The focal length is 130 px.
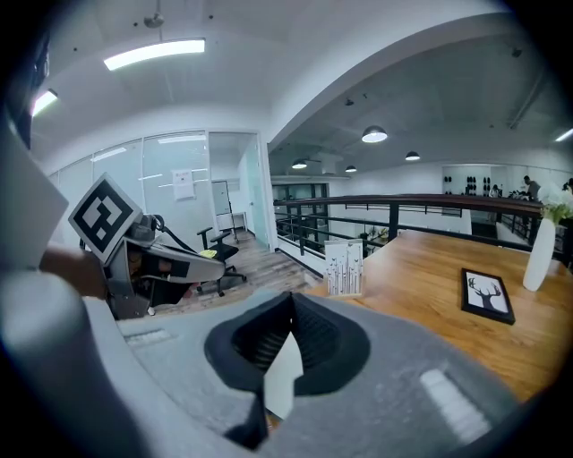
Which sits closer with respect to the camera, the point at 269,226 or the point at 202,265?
the point at 202,265

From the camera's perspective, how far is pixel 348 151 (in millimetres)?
5497

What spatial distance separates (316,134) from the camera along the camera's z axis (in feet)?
13.738

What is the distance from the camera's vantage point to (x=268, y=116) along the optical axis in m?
2.282

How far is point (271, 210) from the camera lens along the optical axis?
8.586 ft

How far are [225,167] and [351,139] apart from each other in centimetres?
468.4

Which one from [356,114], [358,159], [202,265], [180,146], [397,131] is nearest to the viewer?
[202,265]

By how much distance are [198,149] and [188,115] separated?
0.687 metres

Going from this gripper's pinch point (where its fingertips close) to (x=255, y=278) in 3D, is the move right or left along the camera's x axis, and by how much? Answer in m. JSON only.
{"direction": "left", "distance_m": 0.464}

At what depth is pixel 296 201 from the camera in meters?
2.068

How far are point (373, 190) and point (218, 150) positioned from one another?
6.232 metres

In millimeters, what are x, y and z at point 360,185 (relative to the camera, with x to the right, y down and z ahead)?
(3502, -1980, 6046)

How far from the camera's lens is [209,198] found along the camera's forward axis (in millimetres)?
2063

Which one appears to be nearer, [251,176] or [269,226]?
[269,226]

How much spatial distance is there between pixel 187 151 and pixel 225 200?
5.840 feet

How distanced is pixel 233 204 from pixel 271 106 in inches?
118.84

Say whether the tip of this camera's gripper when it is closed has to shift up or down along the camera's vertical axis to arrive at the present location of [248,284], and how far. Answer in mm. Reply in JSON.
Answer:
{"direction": "down", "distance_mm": 730}

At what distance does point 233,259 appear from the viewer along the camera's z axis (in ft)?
8.339

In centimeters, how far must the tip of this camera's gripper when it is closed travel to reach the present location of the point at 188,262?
11.3

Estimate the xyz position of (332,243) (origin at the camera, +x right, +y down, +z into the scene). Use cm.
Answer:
(10.4, 4.3, 31.2)

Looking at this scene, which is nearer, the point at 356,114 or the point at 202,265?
the point at 202,265

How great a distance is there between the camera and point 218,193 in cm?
323.0

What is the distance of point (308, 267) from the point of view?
190.2cm

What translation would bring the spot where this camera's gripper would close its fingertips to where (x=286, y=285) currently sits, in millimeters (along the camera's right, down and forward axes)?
(-29, 689, 1481)

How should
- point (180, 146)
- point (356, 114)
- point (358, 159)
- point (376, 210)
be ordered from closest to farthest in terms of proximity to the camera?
point (180, 146), point (356, 114), point (358, 159), point (376, 210)

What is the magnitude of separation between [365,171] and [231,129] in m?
5.923

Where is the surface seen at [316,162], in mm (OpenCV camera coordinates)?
(1133, -2620, 5208)
